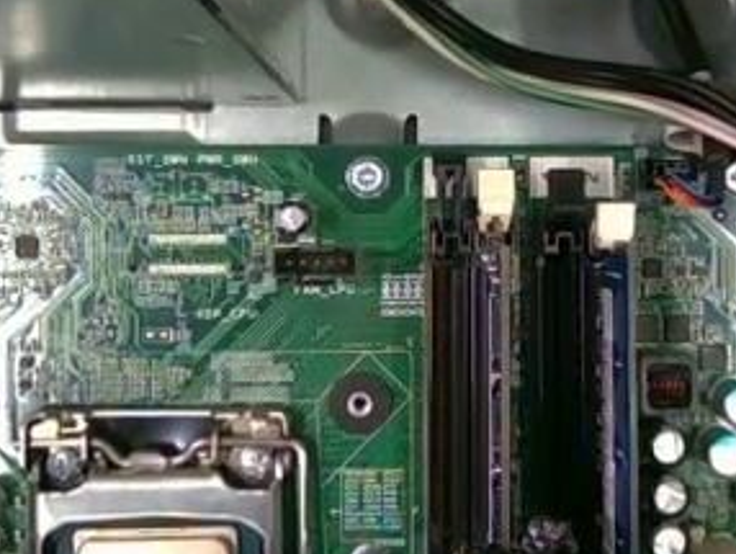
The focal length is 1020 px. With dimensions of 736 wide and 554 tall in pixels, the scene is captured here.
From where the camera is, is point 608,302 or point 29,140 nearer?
point 608,302

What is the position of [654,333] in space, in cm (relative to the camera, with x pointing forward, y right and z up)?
(19.6, 5.6, -1.1)

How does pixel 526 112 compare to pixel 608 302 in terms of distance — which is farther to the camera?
pixel 526 112

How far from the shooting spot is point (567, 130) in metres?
0.202

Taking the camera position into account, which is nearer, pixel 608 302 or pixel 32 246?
pixel 608 302

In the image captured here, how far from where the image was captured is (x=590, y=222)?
0.184 metres

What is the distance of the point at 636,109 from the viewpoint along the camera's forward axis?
0.192 metres

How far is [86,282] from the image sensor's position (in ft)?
0.659

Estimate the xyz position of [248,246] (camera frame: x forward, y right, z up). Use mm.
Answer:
(199, -23, 6)

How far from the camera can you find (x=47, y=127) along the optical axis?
203 mm

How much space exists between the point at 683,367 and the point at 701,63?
0.062m

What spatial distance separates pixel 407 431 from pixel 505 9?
8.7 centimetres

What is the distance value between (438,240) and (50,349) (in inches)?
3.04

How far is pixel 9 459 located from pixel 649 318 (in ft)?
0.413

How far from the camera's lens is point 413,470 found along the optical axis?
20.1 cm

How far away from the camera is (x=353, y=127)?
0.676 ft

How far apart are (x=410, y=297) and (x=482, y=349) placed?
0.68 inches

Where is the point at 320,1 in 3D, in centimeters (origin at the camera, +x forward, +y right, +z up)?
(20.6, -1.0, 5.6)

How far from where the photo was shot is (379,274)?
198mm

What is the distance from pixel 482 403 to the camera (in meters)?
0.194

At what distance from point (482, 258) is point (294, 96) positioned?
0.156 ft
